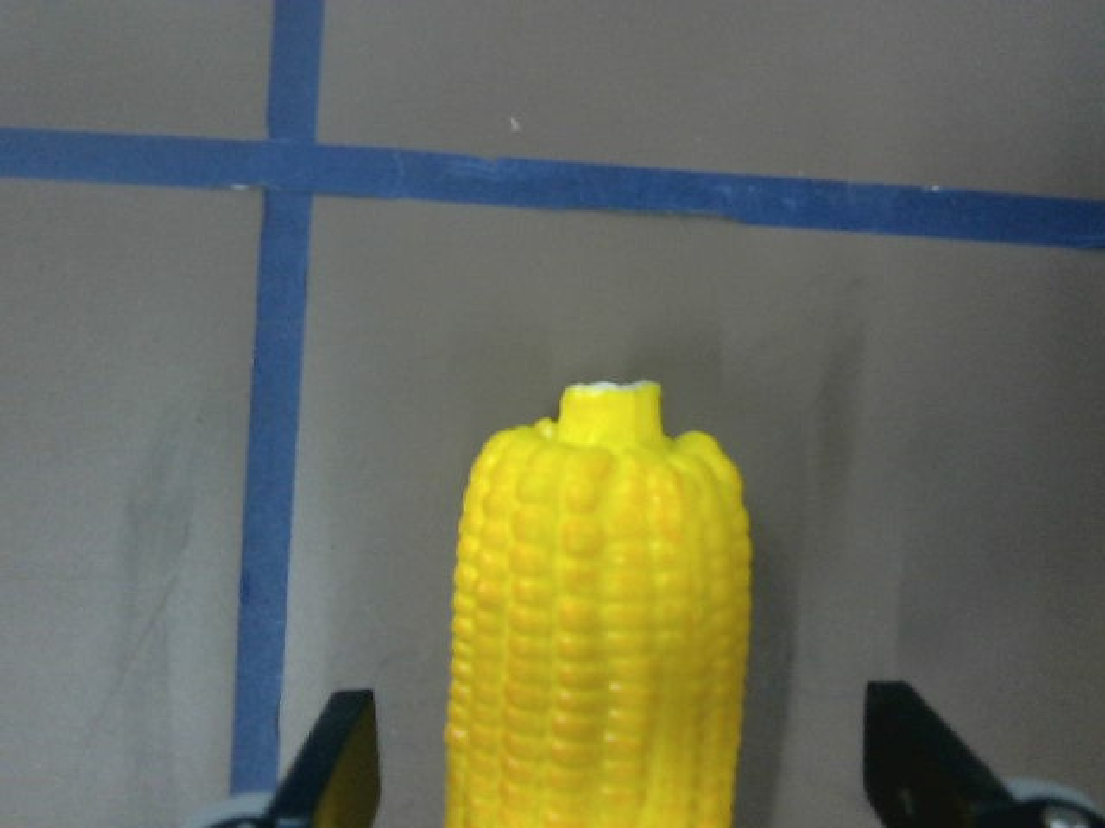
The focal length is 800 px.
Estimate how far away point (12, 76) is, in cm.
16.2
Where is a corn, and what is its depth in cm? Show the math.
Location: (605, 604)
Edges: (454, 599), (749, 617)
Span in the image = √((749 - 454)² + (617 - 599)²) = 296 px
Real span ≈ 4.9 cm
Depth = focal length · real span / span in the image = 800 · 4.9 / 296 = 13.2 cm
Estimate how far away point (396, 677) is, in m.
0.169
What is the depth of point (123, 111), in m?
0.162
